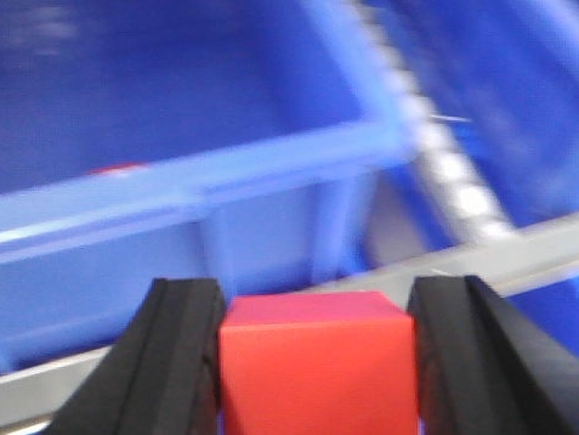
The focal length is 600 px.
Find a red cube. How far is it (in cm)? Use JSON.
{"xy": [319, 369], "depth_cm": 9.8}
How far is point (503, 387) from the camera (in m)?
0.082
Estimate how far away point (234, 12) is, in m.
0.580
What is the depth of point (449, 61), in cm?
55.8
